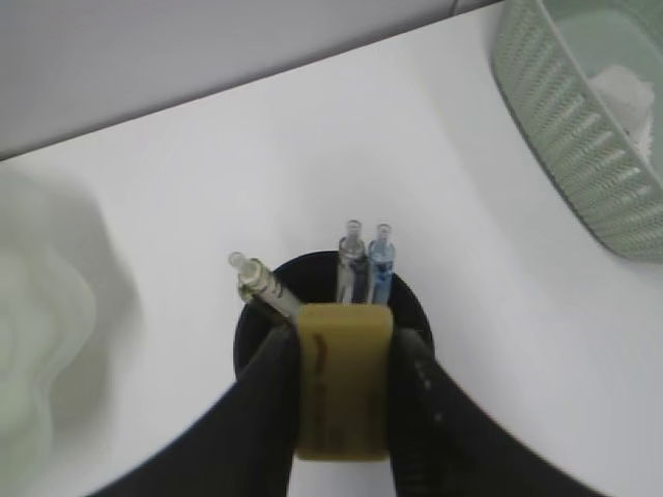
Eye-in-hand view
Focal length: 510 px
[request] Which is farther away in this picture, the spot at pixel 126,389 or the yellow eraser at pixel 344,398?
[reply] spot at pixel 126,389
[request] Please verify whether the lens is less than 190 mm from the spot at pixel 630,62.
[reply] No.
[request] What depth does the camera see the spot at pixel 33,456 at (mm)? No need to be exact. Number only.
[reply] 286
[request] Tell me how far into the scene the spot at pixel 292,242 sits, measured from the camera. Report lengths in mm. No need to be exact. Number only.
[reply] 325
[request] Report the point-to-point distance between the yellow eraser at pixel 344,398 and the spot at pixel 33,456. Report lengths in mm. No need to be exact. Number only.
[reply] 260
